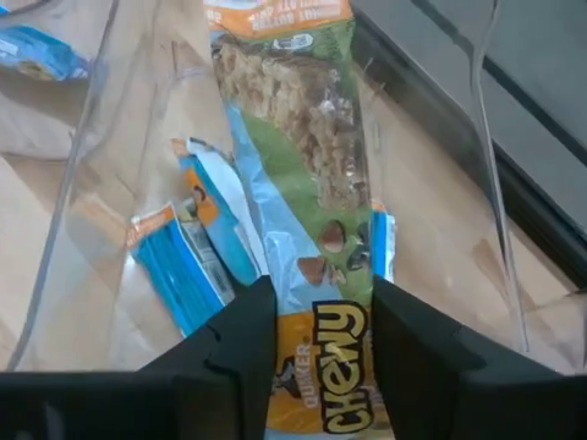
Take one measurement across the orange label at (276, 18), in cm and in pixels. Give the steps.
Physical span ≈ 3.9 cm
Opposite edges: (208, 18), (347, 18)
Span in the image = 347 − 208 = 139 px
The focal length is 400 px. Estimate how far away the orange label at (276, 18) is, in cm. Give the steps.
Distance = focal length × physical span / span in the image = 400 × 3.9 / 139 = 11.2 cm
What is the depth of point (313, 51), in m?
0.105
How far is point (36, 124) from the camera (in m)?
0.216
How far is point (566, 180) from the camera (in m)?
1.480
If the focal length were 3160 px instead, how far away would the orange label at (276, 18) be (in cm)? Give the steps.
Distance = focal length × physical span / span in the image = 3160 × 3.9 / 139 = 88.7 cm
